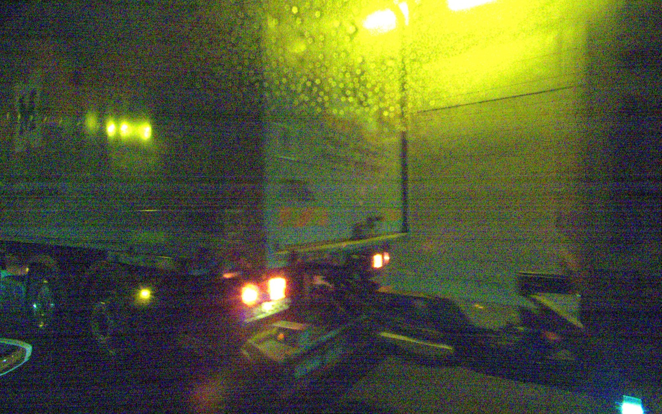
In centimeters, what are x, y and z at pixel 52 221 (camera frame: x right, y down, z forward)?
(-301, 8, 366)

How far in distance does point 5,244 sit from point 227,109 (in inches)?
201

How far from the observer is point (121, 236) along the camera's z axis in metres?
2.88

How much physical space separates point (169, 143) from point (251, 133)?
865 mm

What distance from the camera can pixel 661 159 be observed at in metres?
1.06

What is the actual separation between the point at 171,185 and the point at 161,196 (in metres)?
0.15

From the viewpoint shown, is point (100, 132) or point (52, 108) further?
point (52, 108)

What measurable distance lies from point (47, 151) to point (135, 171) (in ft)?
6.24

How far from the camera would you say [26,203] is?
410cm

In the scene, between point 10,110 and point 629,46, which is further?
point 10,110

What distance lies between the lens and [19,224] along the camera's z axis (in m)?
4.21

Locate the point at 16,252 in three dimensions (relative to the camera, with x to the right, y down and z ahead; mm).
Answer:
(-4506, 530, 4837)

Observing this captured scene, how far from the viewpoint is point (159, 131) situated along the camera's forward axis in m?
2.61

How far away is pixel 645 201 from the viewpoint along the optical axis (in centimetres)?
112

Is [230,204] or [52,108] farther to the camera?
[52,108]

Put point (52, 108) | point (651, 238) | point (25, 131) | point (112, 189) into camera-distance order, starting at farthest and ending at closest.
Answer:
point (25, 131) > point (52, 108) > point (112, 189) > point (651, 238)

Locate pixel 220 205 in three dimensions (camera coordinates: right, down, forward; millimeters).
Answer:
(-728, -51, 2225)

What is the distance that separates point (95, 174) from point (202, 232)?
1.68 meters

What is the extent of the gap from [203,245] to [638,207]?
88.2 inches

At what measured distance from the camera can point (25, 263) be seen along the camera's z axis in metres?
4.59

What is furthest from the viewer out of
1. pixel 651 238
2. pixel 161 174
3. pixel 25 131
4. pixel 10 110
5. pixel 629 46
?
pixel 10 110

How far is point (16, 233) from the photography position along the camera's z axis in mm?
4280

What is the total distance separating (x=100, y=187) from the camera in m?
3.11
